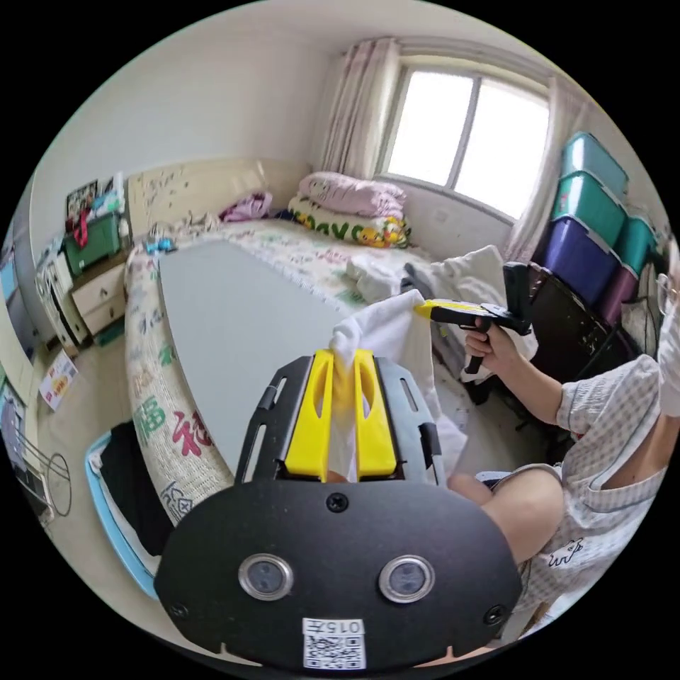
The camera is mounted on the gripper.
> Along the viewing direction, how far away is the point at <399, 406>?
3 inches
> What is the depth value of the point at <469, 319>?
9 inches
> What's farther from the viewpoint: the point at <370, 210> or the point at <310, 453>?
the point at <370, 210>
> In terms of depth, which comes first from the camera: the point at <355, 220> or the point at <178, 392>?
the point at <178, 392>
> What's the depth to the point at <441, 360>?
21 inches
